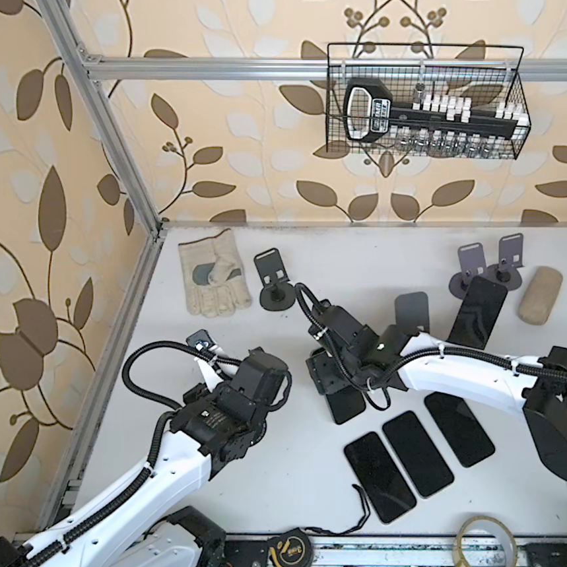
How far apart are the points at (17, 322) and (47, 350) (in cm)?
10.0
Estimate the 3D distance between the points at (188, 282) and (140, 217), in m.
0.250
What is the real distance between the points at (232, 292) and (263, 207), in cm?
25.6
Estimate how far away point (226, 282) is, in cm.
109.9
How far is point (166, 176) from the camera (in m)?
1.157
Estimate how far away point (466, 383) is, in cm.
56.0
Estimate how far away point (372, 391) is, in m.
0.644
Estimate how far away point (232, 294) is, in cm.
108.1
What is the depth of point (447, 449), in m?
0.875
